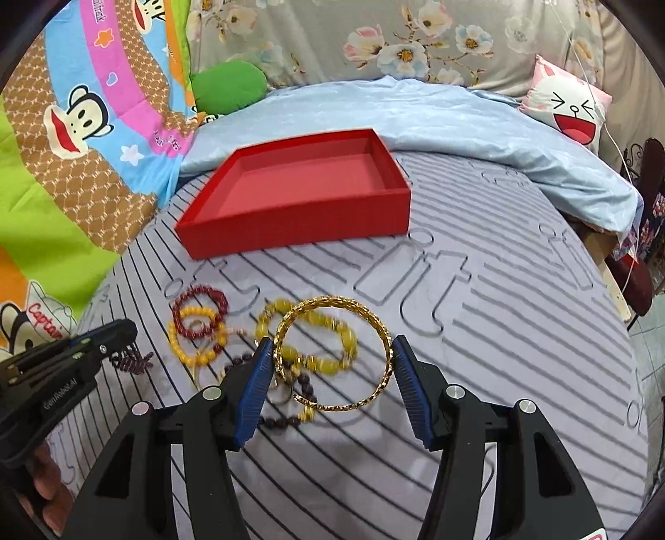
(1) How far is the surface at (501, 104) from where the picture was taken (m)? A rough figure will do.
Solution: Approximately 0.68 m.
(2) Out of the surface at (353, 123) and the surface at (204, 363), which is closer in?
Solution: The surface at (204, 363) is closer.
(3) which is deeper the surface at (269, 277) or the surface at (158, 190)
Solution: The farther one is the surface at (158, 190).
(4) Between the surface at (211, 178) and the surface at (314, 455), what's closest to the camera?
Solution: The closer one is the surface at (314, 455).
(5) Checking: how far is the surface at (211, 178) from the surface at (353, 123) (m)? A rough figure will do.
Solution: Around 0.31 m, point to point.
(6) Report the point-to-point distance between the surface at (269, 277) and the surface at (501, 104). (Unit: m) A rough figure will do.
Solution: Roughly 1.10 m in a straight line.
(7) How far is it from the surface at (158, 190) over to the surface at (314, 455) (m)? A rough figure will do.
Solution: ~0.52 m
